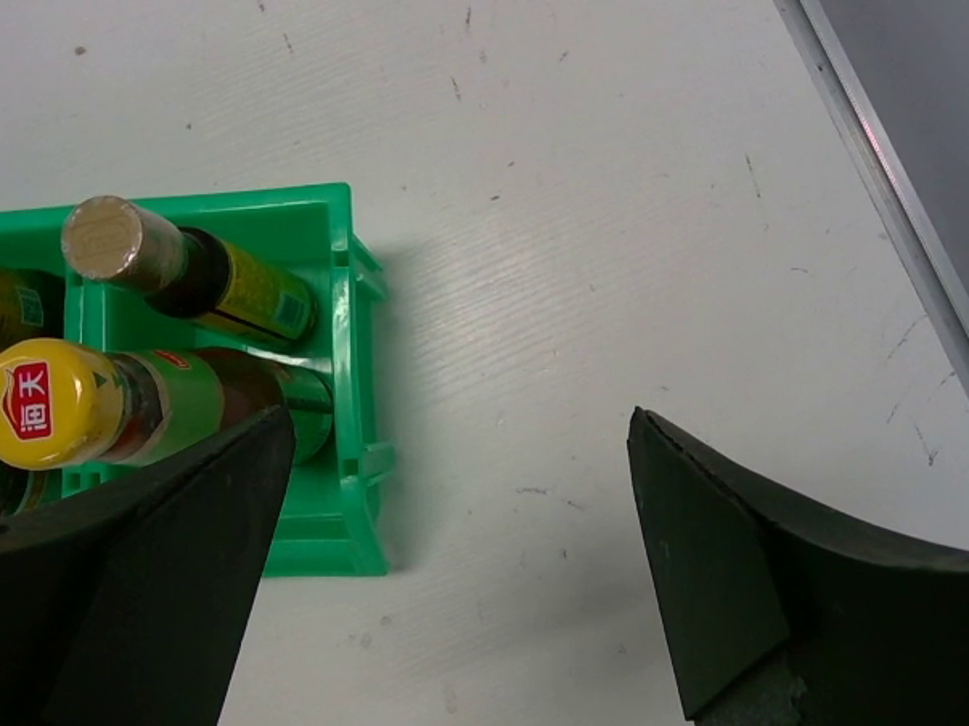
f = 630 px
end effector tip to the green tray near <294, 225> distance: 18.0 centimeters
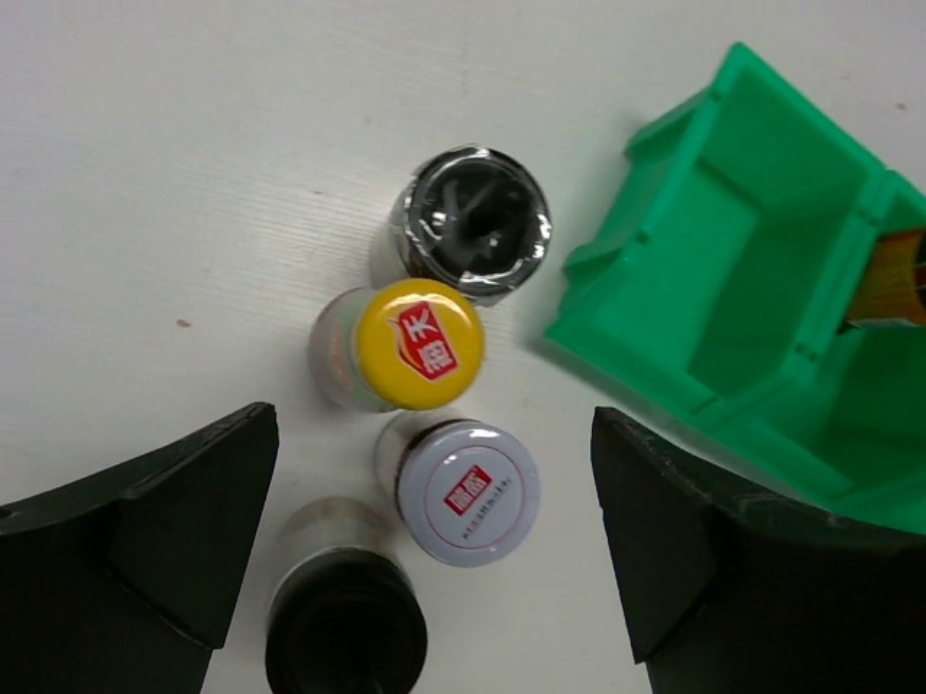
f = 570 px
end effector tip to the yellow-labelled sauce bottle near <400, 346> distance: 2.3 centimeters
